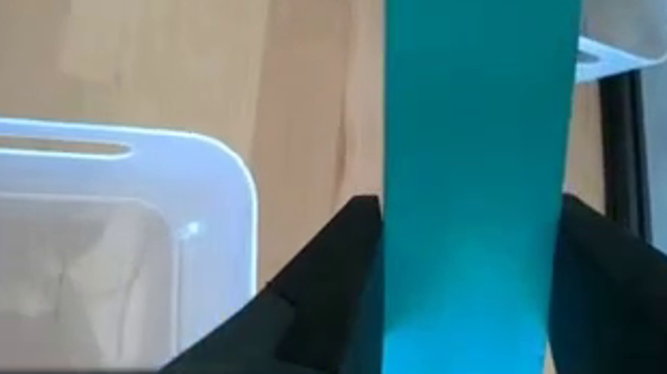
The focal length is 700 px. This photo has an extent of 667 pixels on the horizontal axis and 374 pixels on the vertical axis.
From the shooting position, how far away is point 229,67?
35.2 cm

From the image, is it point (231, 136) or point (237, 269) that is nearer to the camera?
point (237, 269)

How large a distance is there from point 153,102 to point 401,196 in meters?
0.256

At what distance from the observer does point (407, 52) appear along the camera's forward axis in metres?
0.090

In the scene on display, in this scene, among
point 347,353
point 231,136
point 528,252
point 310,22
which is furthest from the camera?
point 310,22

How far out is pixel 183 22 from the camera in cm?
34.7

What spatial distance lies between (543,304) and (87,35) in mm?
289

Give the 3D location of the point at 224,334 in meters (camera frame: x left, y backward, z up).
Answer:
(0.010, -0.069, -0.014)

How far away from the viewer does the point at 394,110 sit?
9.3 centimetres

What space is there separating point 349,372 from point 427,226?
3.3 centimetres

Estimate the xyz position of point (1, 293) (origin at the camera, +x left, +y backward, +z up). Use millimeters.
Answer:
(133, -292, -42)

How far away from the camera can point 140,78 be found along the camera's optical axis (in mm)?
332

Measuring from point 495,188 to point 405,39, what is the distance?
0.081 feet

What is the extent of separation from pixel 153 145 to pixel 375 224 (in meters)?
0.173

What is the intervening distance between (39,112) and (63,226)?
51mm

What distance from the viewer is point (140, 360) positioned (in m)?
0.310

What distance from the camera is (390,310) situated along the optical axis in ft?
0.345

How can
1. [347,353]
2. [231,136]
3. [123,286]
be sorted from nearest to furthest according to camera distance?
[347,353] < [123,286] < [231,136]

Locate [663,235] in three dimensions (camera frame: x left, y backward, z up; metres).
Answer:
(-0.807, -1.655, -0.118)

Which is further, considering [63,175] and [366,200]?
[63,175]

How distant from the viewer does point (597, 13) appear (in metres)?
0.437

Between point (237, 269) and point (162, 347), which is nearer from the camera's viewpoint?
point (237, 269)

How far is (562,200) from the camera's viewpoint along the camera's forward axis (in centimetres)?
9.8
